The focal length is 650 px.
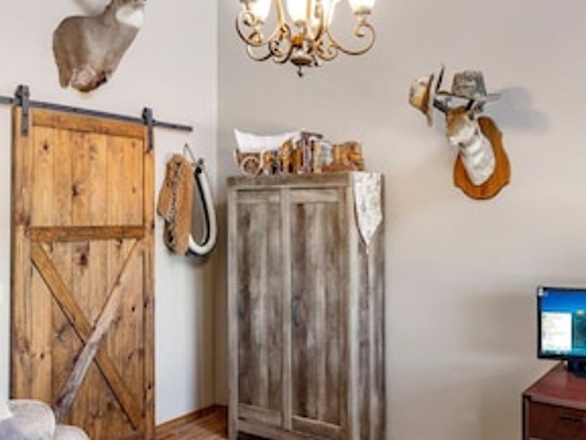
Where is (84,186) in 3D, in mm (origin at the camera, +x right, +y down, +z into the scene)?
(-1304, -193, 4191)

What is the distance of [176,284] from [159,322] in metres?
0.32

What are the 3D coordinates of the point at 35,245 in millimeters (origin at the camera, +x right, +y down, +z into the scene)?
(-1523, 166, 3927)

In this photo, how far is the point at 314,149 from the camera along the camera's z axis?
14.2 ft

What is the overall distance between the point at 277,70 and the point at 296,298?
169 cm

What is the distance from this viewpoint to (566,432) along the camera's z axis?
280 cm

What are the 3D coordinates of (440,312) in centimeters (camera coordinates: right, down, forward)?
(94, 59, 404)

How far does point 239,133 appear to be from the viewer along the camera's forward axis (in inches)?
179

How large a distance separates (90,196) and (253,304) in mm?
1259

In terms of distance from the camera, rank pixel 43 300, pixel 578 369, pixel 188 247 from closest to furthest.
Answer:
pixel 578 369
pixel 43 300
pixel 188 247

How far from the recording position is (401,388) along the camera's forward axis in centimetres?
420

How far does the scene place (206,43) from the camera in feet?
16.9

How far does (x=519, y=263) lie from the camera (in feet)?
12.3

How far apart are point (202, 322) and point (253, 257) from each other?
0.95 metres

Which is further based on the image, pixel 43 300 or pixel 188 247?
pixel 188 247

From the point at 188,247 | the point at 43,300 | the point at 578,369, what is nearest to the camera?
the point at 578,369

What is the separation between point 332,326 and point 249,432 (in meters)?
1.09

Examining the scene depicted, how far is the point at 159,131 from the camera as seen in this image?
4739 mm

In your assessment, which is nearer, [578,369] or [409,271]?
[578,369]

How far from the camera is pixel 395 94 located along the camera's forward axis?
425cm

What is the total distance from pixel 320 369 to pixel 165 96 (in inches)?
87.7

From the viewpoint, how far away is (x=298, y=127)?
4720 mm

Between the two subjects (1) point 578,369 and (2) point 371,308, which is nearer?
(1) point 578,369
